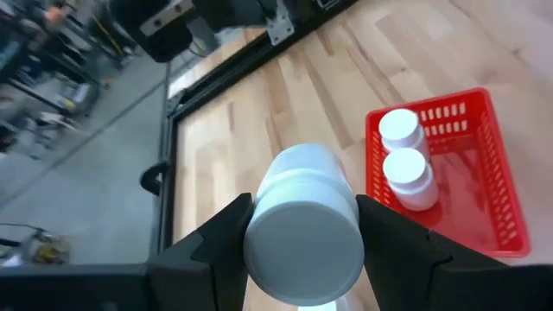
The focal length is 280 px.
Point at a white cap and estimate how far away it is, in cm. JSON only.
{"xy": [304, 250], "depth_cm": 8.0}
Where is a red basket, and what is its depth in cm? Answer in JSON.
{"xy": [475, 215], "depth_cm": 26.2}
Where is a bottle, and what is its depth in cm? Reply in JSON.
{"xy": [408, 168], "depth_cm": 24.4}
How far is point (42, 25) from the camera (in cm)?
299.9
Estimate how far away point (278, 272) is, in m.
0.08
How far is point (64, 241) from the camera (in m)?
2.25
